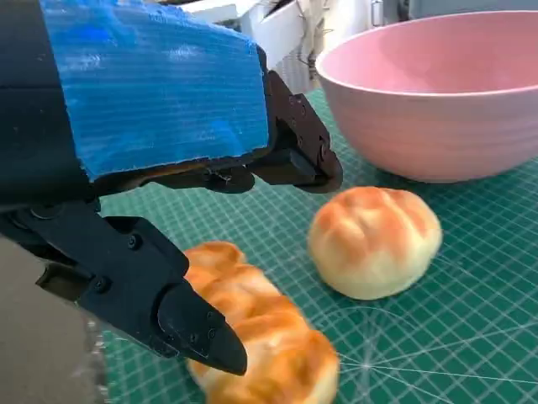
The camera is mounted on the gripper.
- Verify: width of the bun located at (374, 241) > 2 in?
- yes
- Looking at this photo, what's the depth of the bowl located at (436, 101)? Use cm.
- 18.2 cm
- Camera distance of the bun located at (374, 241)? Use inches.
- 7.1 in
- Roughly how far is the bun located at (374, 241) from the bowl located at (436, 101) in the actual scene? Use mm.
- 86 mm
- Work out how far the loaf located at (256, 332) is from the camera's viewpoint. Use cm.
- 14.4 cm
